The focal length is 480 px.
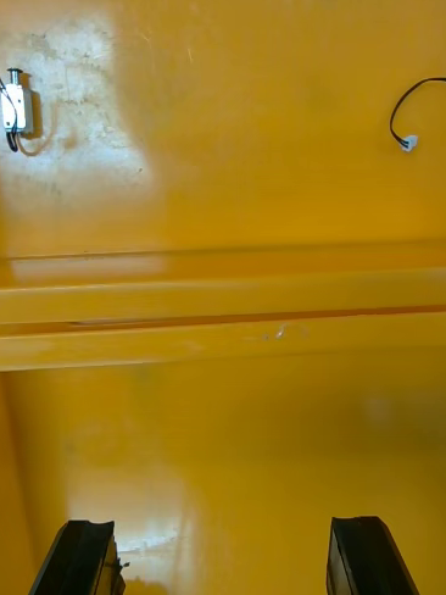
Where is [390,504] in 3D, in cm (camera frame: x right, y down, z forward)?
(9.8, 12.0, 27.3)

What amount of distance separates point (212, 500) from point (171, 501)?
0.024 m

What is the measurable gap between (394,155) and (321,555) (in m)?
0.230

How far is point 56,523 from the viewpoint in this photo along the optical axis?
27.6cm

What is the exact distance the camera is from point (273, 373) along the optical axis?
0.258m

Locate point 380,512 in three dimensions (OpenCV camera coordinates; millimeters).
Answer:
(93, 126, 275)

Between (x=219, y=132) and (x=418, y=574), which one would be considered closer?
(x=219, y=132)

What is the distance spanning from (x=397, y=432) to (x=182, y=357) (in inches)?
5.72

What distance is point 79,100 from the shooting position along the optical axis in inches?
9.14

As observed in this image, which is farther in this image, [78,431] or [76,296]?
[78,431]

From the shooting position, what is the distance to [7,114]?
8.92 inches

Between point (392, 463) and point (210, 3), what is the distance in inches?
10.10

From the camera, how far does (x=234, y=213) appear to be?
0.242 m

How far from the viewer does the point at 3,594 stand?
246mm

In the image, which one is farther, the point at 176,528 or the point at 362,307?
the point at 176,528

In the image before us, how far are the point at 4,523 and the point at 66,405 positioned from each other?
70mm

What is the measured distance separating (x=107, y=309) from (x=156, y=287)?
0.021m

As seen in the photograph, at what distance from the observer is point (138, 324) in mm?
190

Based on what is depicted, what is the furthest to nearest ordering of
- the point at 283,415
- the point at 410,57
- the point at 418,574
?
the point at 418,574 > the point at 283,415 > the point at 410,57

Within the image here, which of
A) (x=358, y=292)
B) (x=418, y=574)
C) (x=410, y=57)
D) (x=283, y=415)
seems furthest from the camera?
(x=418, y=574)

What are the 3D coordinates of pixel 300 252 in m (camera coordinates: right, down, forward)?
(0.039, -0.022, 0.240)

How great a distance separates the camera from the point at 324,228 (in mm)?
243

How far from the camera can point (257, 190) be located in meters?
0.240
